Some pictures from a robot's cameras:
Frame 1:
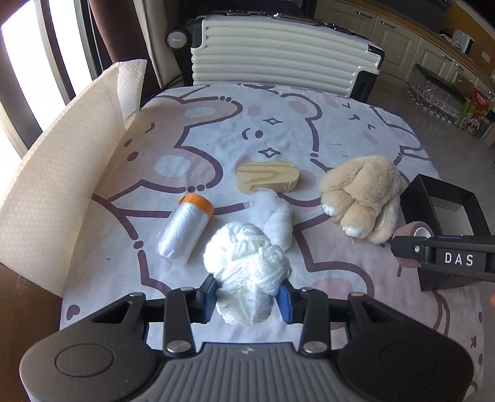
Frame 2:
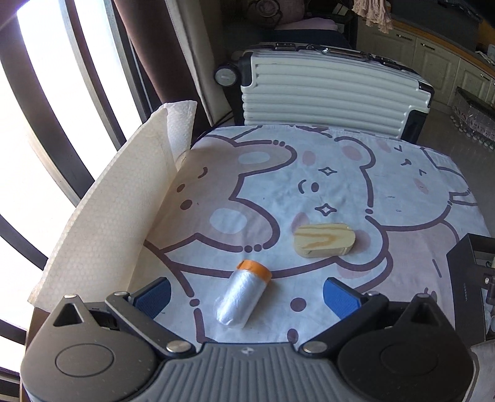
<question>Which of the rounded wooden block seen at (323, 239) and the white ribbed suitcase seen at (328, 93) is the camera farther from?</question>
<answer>the white ribbed suitcase</answer>
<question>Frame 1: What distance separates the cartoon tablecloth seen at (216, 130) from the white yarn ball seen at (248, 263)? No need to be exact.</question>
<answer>0.35 m</answer>
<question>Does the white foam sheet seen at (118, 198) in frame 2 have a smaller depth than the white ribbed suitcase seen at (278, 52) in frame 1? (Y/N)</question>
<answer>Y</answer>
